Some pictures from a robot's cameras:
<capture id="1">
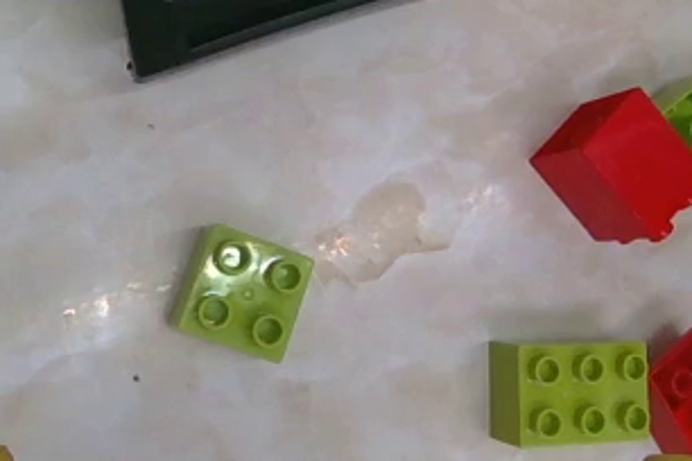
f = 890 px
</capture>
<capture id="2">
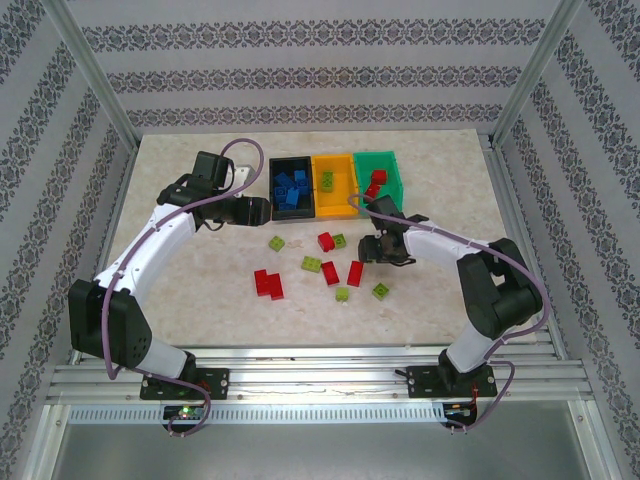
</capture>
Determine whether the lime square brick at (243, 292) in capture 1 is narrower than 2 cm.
no

